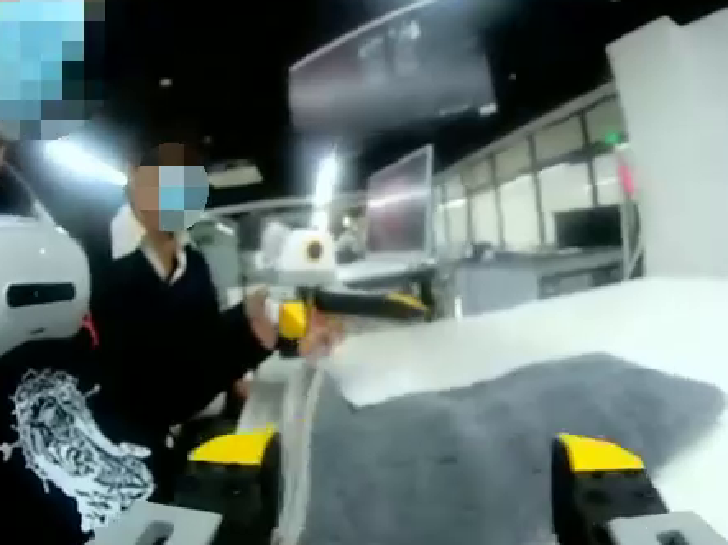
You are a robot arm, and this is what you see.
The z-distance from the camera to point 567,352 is thirty-nine centimetres.
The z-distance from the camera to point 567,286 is two hundred thirteen centimetres.
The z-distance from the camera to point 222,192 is four hundred seventy-nine centimetres.
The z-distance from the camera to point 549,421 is twenty-one centimetres.
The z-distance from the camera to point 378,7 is two hundred one centimetres.
